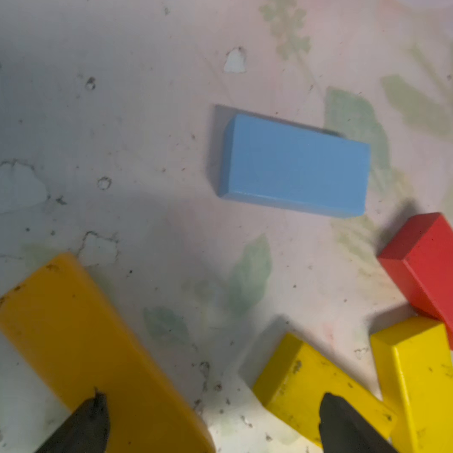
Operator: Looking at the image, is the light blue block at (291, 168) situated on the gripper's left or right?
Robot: right
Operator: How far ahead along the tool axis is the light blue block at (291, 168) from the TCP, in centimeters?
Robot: 4.6 cm
